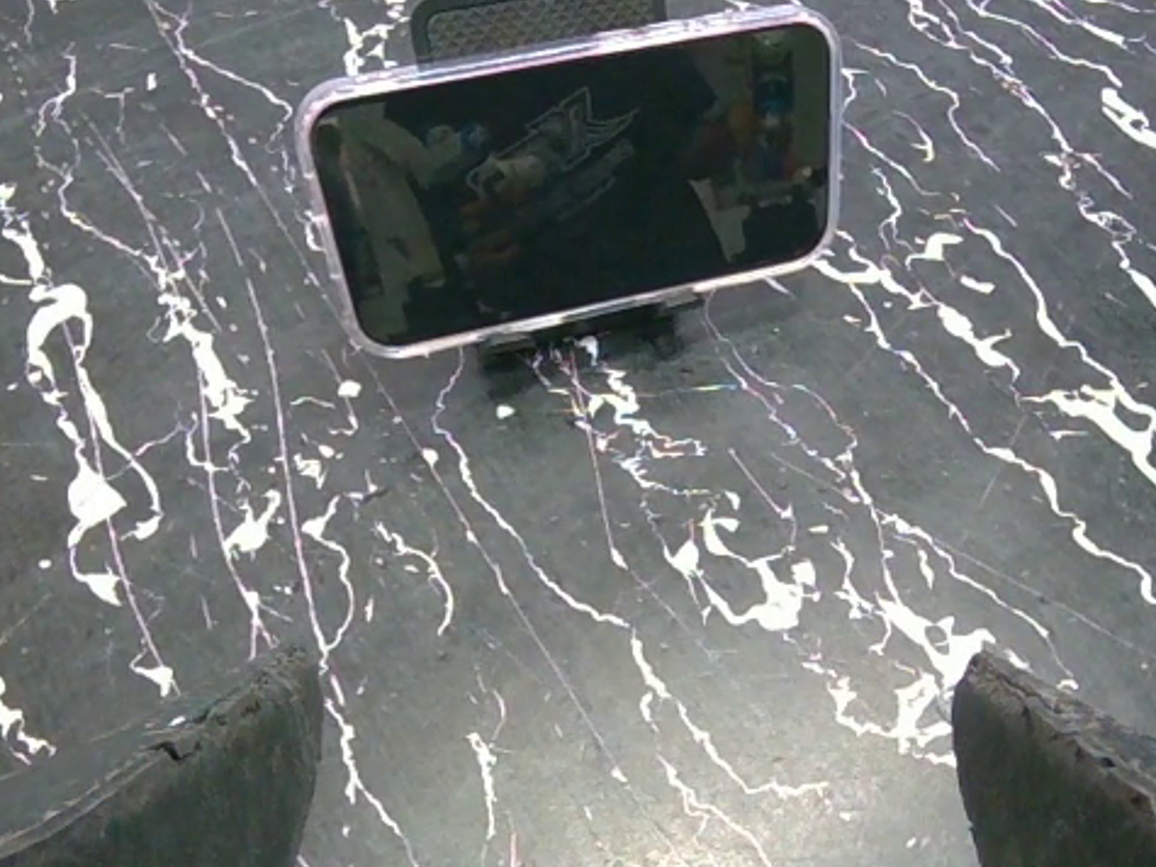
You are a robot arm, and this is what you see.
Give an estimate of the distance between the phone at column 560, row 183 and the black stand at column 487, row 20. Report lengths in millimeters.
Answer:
44 millimeters.
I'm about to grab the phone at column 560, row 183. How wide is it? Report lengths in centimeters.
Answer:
7.5 centimeters.
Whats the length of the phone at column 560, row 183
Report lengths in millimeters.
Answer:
149 millimeters.
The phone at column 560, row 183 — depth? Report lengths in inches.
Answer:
11.4 inches.
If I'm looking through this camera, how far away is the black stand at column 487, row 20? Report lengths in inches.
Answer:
10.7 inches.
